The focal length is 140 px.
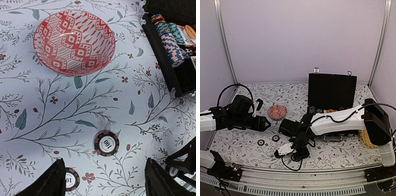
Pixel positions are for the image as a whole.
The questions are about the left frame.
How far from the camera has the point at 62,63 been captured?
214 millimetres

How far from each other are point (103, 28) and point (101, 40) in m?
0.02

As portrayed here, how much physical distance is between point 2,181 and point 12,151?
0.06 metres

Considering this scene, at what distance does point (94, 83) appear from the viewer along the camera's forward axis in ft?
0.76

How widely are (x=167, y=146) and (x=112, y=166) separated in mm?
119

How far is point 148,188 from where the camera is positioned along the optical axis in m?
0.08

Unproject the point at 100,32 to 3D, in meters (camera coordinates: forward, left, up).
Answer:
(0.211, -0.003, 0.108)

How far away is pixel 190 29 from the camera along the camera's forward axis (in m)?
0.29

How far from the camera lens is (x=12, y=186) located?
0.16 m

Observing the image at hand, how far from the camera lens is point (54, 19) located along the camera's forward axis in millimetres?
187

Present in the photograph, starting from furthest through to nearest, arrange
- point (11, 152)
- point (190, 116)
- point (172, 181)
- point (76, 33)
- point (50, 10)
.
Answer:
point (190, 116) → point (50, 10) → point (76, 33) → point (11, 152) → point (172, 181)

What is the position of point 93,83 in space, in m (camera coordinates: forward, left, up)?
(0.232, 0.008, 0.025)

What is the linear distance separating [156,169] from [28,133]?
18.2cm

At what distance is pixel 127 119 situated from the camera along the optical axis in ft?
0.76

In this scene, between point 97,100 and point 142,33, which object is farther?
point 142,33

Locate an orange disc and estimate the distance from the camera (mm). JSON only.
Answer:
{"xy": [190, 32], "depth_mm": 294}

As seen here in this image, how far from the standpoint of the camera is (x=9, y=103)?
19.0cm
